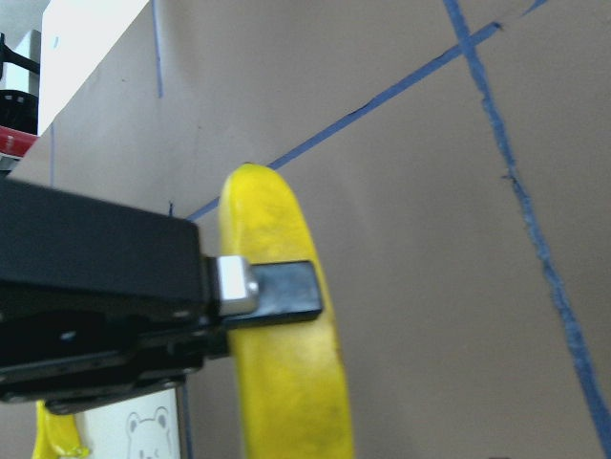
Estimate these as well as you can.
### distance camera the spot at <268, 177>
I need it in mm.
166 millimeters

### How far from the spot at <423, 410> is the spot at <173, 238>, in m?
0.265 meters

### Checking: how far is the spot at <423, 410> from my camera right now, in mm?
316 millimeters

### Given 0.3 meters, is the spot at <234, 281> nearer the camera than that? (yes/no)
Yes

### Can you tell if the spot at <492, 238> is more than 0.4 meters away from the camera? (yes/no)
No

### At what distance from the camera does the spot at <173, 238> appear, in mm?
116 millimeters

